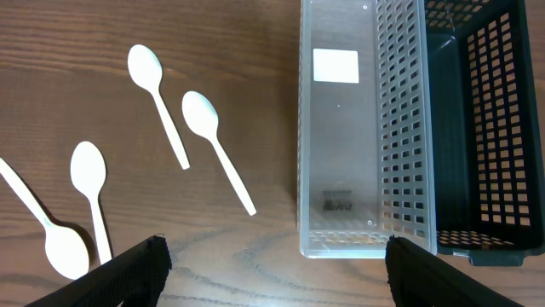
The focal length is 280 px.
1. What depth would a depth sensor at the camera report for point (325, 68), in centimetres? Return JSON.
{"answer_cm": 36}
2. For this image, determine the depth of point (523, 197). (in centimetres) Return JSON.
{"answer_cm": 29}
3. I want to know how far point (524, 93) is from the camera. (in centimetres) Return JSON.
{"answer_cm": 29}
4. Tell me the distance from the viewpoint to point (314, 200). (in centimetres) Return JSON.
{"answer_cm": 34}
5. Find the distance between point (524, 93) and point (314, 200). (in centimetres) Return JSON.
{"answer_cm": 25}
